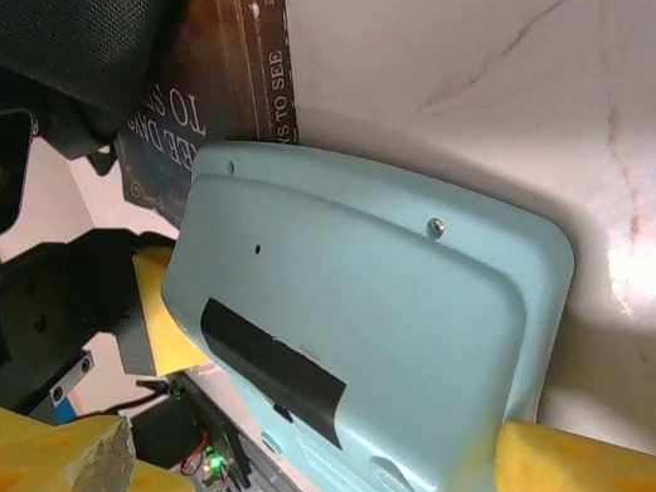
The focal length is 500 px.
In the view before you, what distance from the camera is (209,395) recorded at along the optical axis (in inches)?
17.03

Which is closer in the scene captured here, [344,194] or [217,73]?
[344,194]

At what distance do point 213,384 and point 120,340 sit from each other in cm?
19.8

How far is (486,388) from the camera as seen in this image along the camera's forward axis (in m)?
0.09

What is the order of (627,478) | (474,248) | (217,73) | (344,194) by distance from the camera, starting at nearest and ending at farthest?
(627,478) → (474,248) → (344,194) → (217,73)

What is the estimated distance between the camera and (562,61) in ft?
0.25

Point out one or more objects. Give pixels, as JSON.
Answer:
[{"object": "soft black fabric backpack", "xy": [48, 27]}]

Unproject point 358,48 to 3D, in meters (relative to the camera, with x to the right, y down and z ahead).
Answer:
(0.007, -0.043, 0.110)

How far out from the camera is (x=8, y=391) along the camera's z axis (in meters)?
0.15

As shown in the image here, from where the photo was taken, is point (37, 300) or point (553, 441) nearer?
point (553, 441)

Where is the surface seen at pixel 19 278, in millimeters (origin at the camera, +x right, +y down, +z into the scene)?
(-105, 11, 161)

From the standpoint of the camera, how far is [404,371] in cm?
9.7

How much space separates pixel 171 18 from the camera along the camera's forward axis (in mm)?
153

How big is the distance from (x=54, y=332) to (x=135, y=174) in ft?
0.34

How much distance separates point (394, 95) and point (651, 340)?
0.07m

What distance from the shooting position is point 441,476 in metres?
0.09

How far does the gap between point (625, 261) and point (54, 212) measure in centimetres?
72.3

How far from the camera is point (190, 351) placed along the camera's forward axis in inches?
8.07
